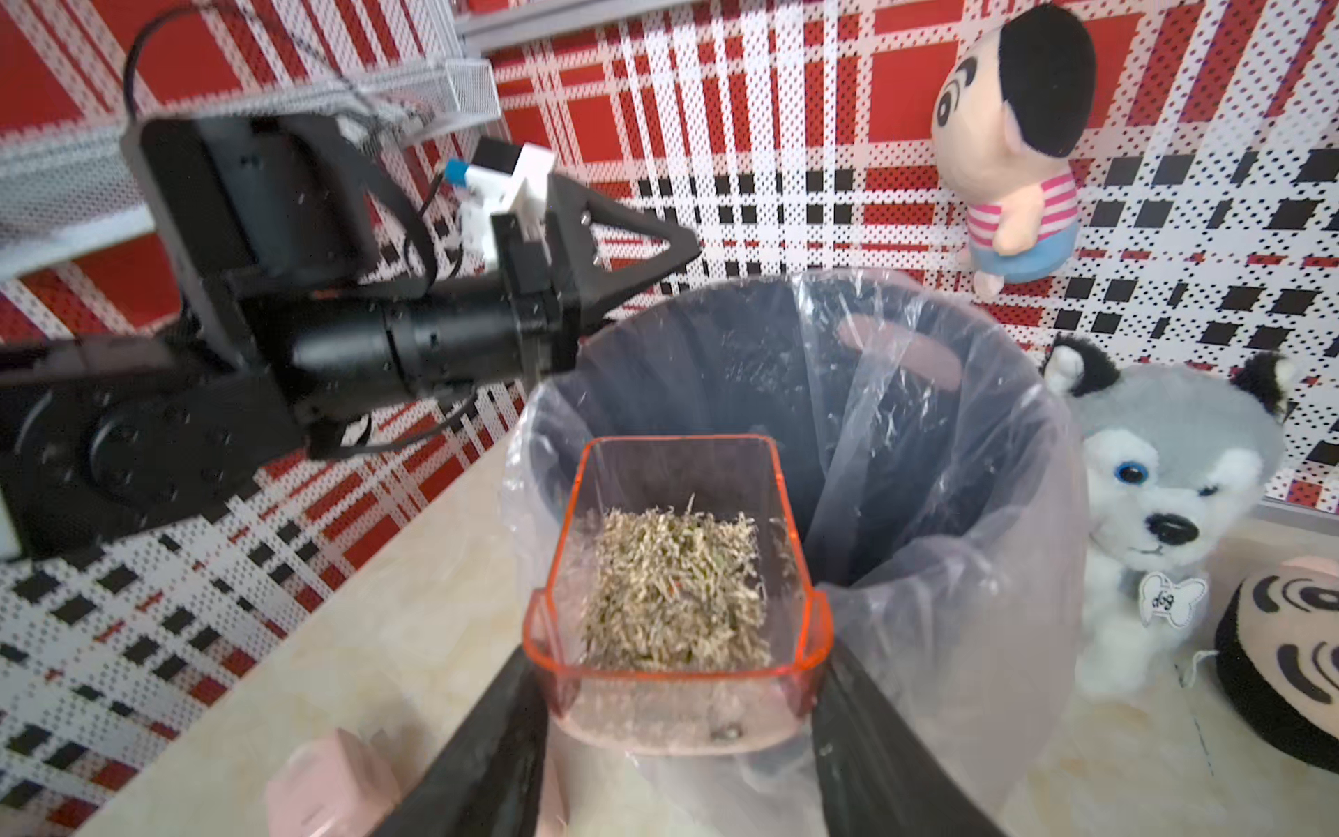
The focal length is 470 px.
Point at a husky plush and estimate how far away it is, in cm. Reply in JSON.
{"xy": [1173, 493], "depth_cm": 27.0}
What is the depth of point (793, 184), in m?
0.53
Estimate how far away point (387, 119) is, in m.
0.43
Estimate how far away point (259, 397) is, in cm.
18.6
